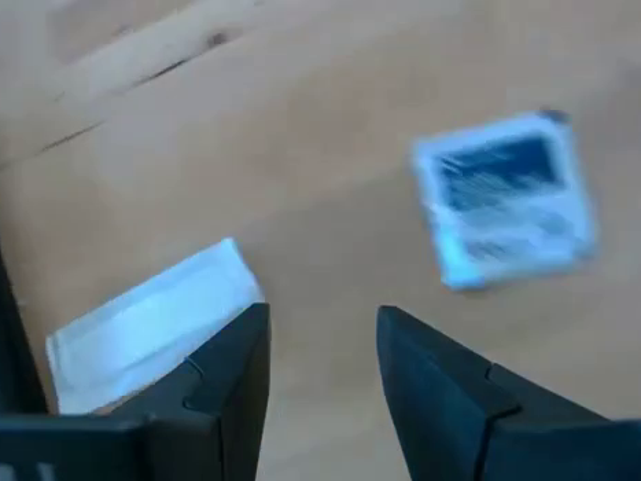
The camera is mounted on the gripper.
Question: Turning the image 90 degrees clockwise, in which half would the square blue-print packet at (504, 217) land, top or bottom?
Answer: Bottom.

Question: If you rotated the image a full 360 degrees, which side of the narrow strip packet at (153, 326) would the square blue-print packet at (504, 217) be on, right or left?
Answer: Right.

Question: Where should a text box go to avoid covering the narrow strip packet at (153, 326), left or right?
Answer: Right.

